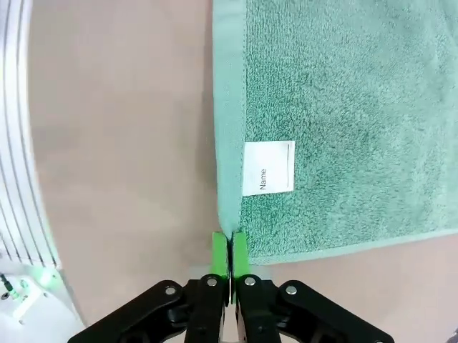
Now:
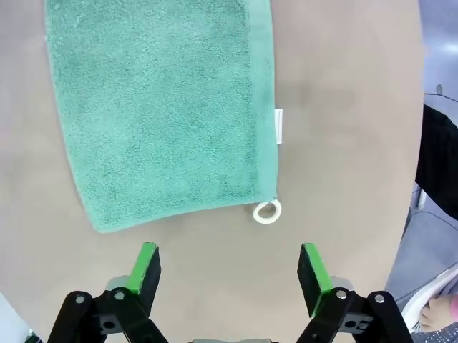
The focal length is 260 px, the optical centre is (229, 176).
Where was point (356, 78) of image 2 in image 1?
out of view
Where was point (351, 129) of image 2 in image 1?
out of view
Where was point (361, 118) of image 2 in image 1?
out of view
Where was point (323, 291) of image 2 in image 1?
on the gripper
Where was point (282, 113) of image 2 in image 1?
out of view
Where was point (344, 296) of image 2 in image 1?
on the gripper
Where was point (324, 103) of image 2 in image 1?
out of view
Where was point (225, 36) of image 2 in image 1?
out of view
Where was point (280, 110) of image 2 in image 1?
out of view
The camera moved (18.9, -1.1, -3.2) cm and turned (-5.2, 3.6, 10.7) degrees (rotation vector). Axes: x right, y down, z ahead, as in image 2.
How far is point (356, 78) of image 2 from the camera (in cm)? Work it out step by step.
In image 1: out of view, so can't triangulate
Depth ≈ 21.2 cm
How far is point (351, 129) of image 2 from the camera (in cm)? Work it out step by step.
In image 1: out of view, so can't triangulate
Depth ≈ 23.2 cm
